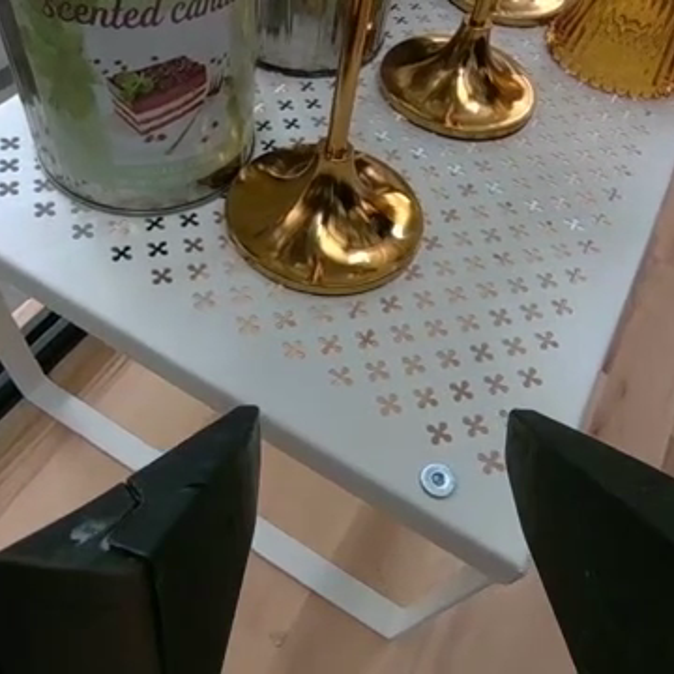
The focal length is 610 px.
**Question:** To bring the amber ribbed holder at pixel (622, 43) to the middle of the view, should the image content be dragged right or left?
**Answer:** left

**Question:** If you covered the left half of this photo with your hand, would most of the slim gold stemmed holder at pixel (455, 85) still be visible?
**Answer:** yes

